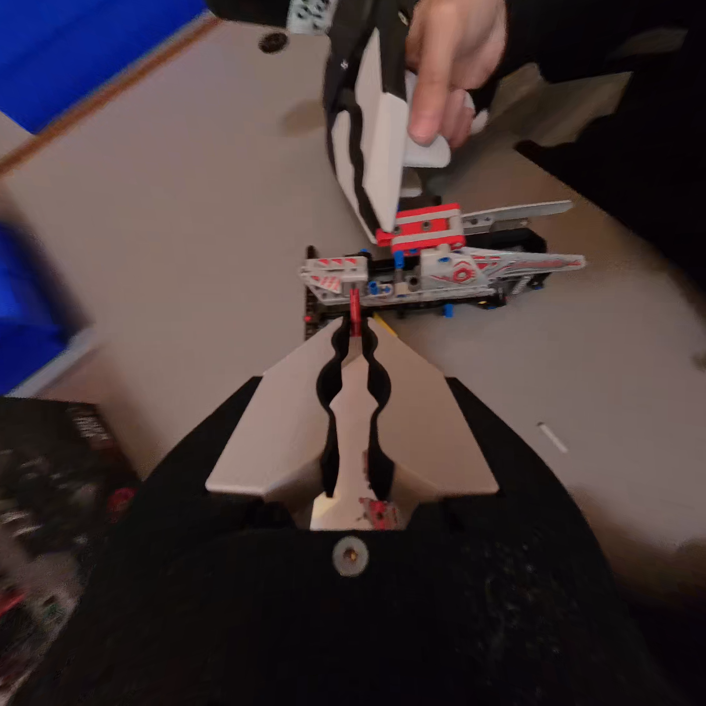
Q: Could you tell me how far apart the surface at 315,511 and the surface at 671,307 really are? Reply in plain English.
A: The surface at 315,511 and the surface at 671,307 are 315 mm apart.
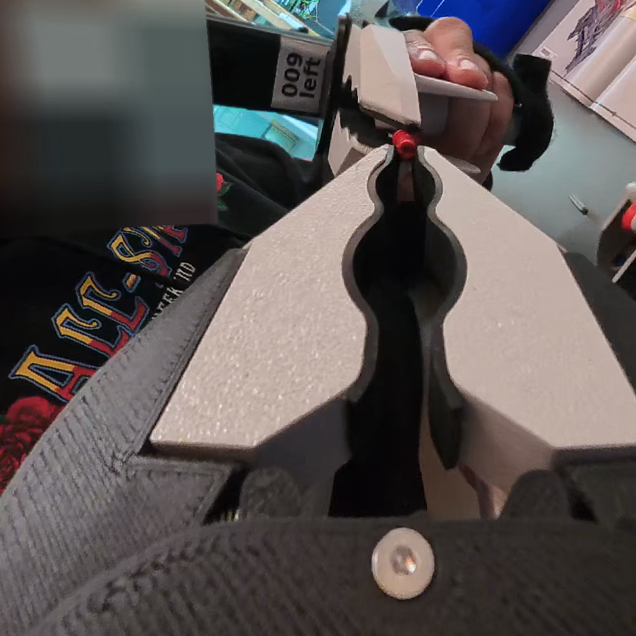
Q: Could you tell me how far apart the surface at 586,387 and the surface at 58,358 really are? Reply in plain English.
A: The surface at 586,387 and the surface at 58,358 are 272 mm apart.
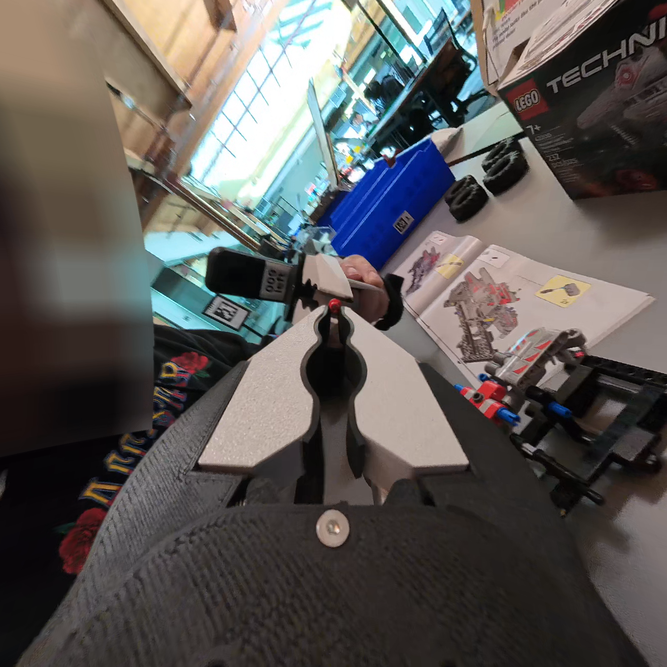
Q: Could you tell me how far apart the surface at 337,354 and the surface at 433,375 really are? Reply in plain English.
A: The surface at 337,354 and the surface at 433,375 are 317 mm apart.
